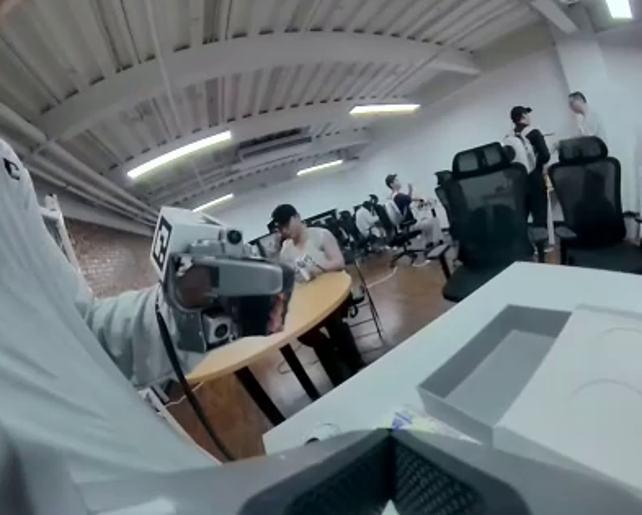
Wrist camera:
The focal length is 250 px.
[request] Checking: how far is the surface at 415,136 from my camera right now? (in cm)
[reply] About 427.3 cm
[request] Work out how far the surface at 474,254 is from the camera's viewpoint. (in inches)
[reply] About 53.1 in
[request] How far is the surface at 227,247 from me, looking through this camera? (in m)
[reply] About 0.296 m
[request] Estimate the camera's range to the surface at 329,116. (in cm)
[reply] About 442.0 cm
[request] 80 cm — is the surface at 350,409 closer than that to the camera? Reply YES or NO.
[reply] YES
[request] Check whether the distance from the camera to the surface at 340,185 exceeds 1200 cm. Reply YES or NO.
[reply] NO
